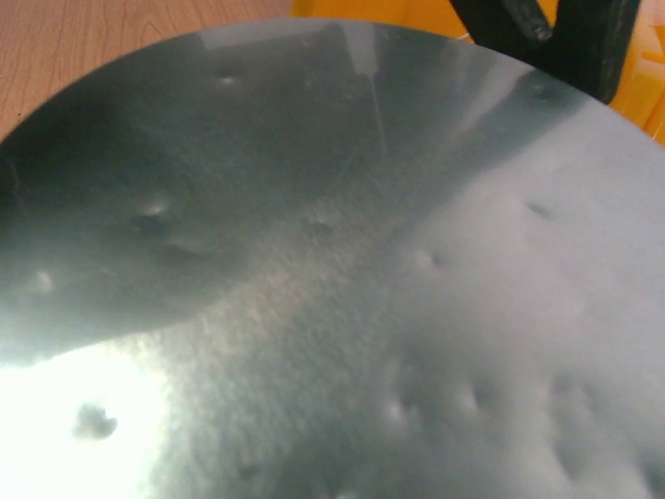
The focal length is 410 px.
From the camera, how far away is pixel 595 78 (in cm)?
7.0

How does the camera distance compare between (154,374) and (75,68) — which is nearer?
(154,374)

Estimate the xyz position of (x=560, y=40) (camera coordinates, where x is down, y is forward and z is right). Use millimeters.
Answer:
(-38, 73, 41)

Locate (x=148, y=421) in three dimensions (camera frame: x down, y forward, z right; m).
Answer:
(0.013, 0.031, -0.014)

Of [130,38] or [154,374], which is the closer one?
[154,374]

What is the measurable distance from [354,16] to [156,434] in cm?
18.4

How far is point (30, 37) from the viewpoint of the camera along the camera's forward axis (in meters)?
0.253

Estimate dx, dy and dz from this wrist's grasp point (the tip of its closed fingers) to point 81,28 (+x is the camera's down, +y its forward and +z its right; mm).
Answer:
(-181, 173, -169)

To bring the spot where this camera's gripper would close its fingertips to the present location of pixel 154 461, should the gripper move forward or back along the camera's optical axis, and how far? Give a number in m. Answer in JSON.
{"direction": "back", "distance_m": 0.066}

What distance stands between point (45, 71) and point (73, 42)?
3.7 centimetres

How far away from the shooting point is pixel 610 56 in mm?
68

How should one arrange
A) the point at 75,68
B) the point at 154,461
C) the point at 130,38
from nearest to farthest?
the point at 154,461 → the point at 75,68 → the point at 130,38

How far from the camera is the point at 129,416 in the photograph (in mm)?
31

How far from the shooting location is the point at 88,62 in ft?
0.796

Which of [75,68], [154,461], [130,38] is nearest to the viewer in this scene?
[154,461]

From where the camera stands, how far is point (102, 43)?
0.847 ft

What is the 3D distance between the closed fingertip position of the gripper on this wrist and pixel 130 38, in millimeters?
277

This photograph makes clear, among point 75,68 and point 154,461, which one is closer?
point 154,461

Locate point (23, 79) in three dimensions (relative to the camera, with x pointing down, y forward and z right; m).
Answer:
(-0.094, 0.225, -0.173)

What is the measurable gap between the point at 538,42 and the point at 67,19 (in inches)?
12.50

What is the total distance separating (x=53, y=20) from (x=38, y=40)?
0.029m

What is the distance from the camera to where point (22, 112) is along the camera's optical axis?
20.6cm

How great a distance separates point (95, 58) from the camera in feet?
0.806

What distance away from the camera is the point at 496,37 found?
0.275ft
